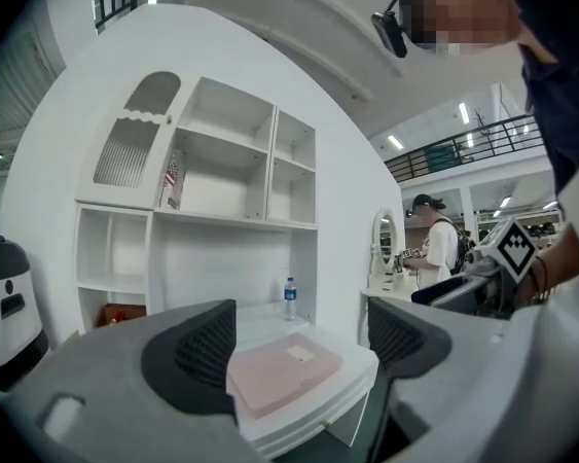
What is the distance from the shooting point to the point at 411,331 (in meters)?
0.045

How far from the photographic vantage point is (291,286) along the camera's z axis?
31.27 inches

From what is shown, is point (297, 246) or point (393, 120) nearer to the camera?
point (297, 246)

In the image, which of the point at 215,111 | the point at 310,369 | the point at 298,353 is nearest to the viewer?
the point at 310,369

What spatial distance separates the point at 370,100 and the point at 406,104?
1.011m

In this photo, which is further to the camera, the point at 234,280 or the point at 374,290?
the point at 374,290

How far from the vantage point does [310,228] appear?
29.92 inches

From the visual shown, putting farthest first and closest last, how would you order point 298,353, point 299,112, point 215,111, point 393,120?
point 393,120 → point 299,112 → point 215,111 → point 298,353

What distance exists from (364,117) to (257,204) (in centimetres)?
495.6

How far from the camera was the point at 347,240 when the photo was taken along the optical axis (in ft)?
4.105

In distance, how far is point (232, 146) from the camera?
23.51 inches

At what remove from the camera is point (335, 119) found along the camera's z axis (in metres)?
1.358

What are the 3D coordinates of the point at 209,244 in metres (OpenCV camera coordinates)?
(-0.406, 0.066, 0.749)

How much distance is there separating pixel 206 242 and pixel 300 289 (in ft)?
1.870

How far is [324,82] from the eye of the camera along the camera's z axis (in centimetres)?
297.6

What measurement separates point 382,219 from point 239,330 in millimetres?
1664

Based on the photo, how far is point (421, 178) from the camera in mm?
2983

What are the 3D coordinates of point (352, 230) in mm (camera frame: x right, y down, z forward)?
(550, -3, 1297)

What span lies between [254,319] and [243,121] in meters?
1.125

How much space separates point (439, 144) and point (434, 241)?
4000 millimetres

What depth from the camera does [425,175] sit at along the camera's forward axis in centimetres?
288.9

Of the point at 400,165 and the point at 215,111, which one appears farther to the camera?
the point at 400,165

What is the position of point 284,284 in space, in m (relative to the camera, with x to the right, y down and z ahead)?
(-0.035, 0.332, 0.950)
